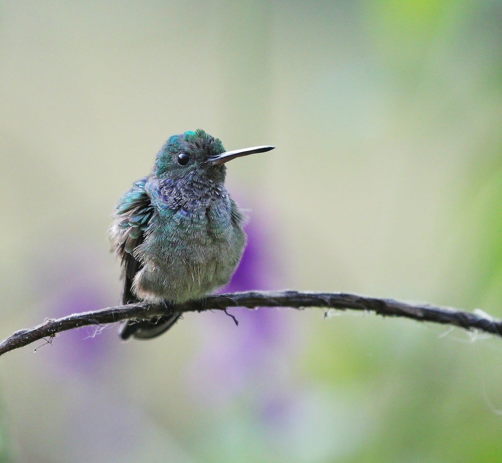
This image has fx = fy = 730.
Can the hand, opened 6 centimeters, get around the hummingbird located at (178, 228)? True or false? True.
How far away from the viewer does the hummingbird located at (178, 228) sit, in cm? 19.4 centimeters.
